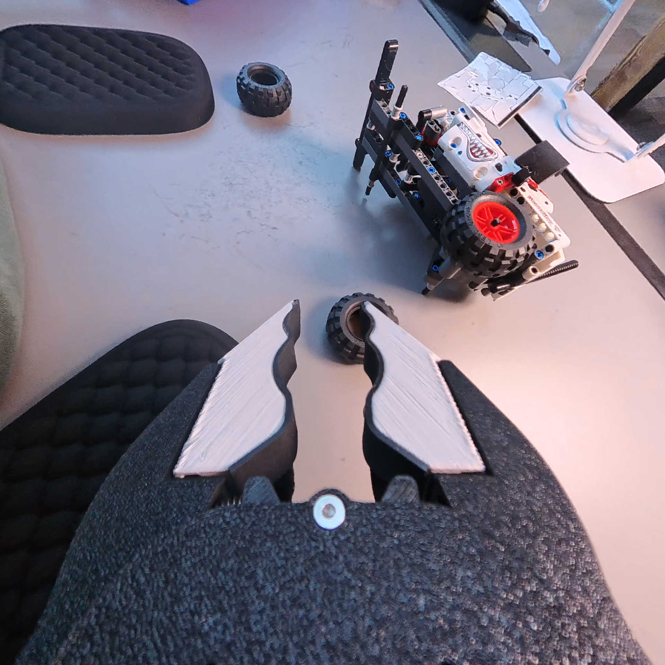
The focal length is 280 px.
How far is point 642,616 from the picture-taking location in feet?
0.625

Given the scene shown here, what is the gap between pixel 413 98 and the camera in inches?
14.13

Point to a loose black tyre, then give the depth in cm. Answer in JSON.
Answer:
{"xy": [345, 331], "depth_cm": 20.1}

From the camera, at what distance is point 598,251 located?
317 mm

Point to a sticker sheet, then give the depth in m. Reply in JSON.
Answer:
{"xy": [489, 86], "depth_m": 0.394}

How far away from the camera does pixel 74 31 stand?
0.873 ft

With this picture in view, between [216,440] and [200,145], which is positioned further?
[200,145]

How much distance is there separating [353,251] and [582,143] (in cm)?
38.5

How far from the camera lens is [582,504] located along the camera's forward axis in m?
0.211

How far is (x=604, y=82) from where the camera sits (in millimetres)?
1775

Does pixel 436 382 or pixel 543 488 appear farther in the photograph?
pixel 436 382

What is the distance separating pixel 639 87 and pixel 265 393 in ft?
7.584

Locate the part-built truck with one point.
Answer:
(468, 187)

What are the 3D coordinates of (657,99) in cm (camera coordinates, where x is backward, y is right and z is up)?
(-202.9, 236.4, 169.1)

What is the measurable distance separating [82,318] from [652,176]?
2.226 feet

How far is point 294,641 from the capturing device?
3.8cm

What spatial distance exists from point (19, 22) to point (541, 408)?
24.59 inches

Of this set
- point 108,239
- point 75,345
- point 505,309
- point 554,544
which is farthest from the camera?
point 505,309

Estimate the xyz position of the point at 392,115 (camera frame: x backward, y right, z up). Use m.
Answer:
(-0.210, 0.045, 0.164)

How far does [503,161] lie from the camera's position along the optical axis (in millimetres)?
202
